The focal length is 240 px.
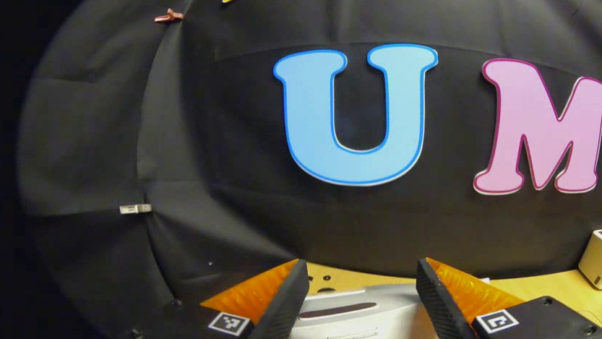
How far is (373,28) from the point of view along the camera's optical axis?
1.206ft

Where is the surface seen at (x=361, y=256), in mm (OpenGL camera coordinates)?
(148, -259, -551)

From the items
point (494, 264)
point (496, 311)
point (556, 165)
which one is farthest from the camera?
point (494, 264)

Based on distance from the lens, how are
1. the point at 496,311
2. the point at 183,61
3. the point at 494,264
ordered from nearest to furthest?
the point at 496,311, the point at 494,264, the point at 183,61

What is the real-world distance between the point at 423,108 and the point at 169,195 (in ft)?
2.321

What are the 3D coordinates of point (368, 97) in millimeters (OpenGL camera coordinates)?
(122, 156, -406)

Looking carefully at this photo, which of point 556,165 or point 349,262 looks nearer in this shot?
point 556,165

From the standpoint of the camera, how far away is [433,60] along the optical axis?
0.328 meters

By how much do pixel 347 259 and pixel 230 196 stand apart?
0.383 m

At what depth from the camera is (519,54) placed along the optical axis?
234 millimetres

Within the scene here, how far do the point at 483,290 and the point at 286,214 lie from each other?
525 millimetres

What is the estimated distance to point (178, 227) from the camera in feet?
2.061

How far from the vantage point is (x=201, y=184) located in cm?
65.7

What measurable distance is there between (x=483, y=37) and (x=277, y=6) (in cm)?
48.0

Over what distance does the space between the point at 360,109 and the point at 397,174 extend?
0.524 ft

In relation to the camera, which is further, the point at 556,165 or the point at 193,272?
the point at 193,272

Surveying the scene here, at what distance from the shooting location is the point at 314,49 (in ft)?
1.408

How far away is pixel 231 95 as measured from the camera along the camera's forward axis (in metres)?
0.547

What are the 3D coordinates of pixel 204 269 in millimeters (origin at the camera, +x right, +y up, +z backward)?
(-341, -360, -657)

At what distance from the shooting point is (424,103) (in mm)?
359

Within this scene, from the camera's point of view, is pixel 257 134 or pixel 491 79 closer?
pixel 491 79

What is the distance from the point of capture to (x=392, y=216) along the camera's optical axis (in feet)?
1.498

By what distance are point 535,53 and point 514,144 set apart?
230 millimetres
